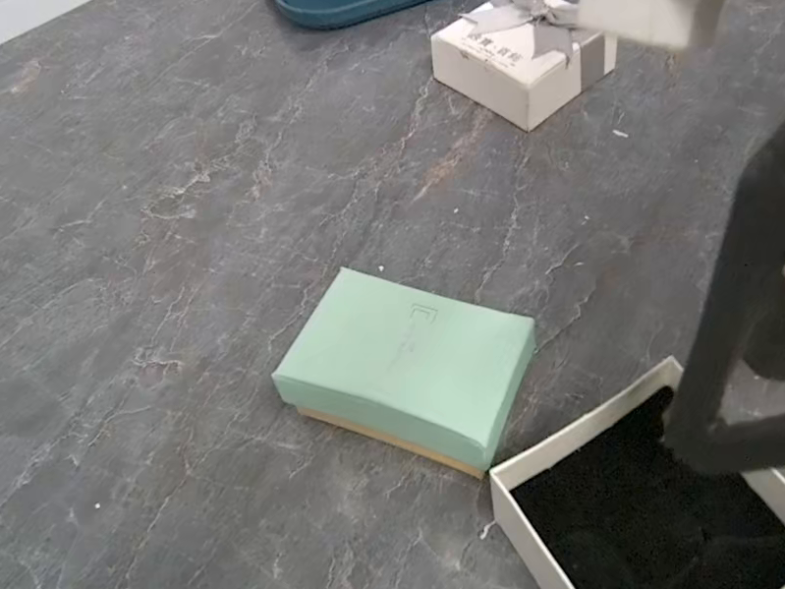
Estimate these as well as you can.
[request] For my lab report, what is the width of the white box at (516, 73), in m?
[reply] about 0.056 m
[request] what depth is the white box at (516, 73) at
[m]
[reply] about 0.341 m
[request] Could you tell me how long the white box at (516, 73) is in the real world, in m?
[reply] about 0.089 m
